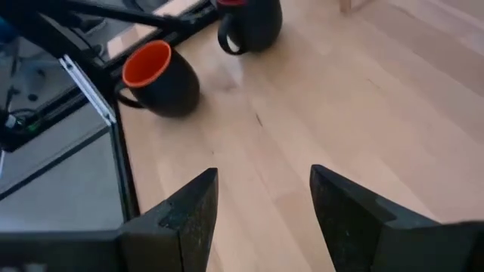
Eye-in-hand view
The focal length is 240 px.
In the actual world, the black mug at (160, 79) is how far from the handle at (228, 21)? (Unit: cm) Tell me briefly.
The straight-line distance between the black mug at (160, 79) and the handle at (228, 21) is 13.9 centimeters.
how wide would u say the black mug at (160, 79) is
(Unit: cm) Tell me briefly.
The span of the black mug at (160, 79) from edge to edge is 12.1 centimeters.
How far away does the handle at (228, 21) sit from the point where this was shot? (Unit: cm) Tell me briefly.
The handle at (228, 21) is at a depth of 37.6 centimeters.
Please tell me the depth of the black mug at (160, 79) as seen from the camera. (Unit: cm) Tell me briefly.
Along the camera's viewing axis, the black mug at (160, 79) is 34.7 centimeters out.
